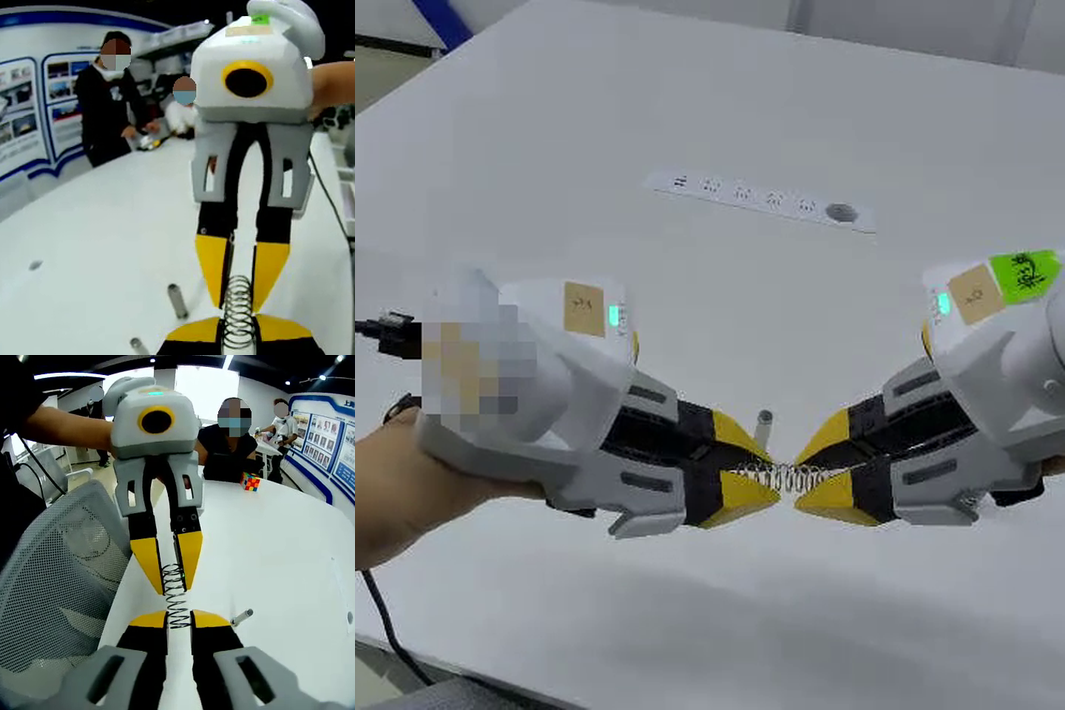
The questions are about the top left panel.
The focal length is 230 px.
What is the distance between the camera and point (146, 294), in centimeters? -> 30.8cm
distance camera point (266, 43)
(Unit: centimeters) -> 9.3cm
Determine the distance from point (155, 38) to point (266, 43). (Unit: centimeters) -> 300.7cm
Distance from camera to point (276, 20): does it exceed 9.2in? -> No
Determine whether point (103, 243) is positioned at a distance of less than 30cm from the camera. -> No
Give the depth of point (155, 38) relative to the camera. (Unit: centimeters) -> 252.8cm
